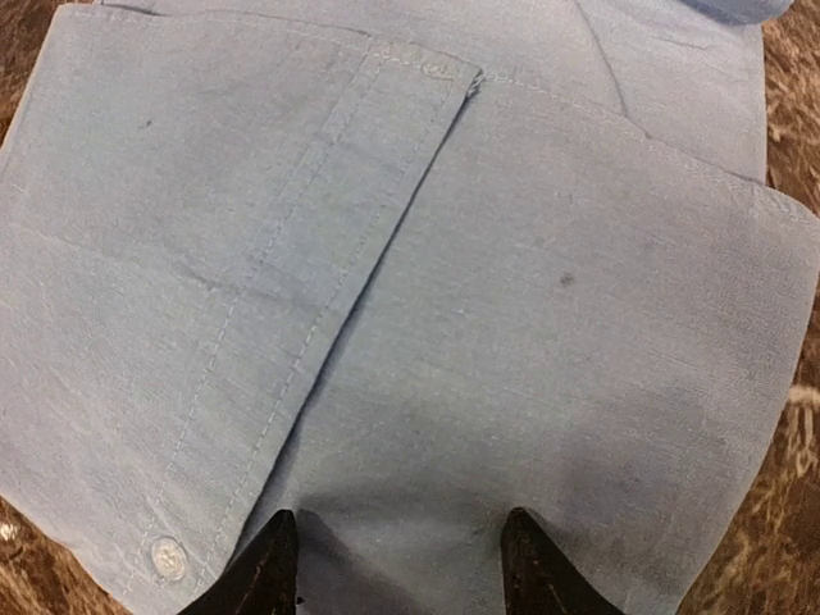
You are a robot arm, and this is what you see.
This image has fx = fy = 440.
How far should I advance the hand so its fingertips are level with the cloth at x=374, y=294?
3.7 centimeters
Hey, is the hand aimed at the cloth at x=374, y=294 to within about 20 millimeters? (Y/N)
N
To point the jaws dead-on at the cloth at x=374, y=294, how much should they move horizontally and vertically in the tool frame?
0.6 centimeters to the left, 4.4 centimeters up
